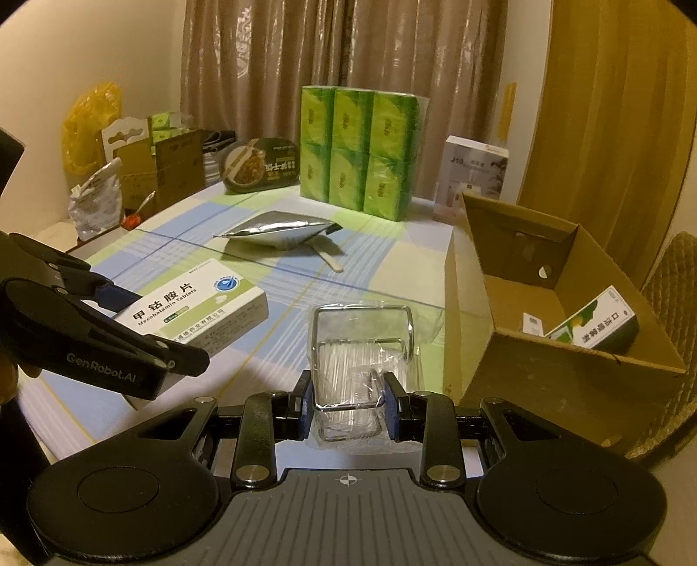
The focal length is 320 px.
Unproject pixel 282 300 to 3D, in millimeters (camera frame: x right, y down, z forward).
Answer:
(-82, -2, 412)

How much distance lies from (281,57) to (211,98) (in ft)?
1.85

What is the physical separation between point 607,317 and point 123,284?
2.050 ft

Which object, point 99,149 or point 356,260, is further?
point 99,149

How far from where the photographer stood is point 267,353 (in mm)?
334

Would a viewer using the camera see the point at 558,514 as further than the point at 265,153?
No

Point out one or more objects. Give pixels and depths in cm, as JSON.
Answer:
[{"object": "open cardboard box", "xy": [566, 375], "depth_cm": 18.8}]

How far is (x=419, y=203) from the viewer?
0.76 meters

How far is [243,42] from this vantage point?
4.271 ft

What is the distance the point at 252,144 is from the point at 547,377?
0.74 m

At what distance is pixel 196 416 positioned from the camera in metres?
0.08

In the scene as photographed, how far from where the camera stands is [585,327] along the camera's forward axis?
0.28 meters

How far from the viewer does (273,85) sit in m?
1.41

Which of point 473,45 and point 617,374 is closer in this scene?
point 617,374

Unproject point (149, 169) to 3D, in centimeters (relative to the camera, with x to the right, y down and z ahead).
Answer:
(-80.1, -53.5, 107.2)

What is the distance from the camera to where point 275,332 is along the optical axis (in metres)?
0.36

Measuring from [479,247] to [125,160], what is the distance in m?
1.37

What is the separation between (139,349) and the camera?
0.13m
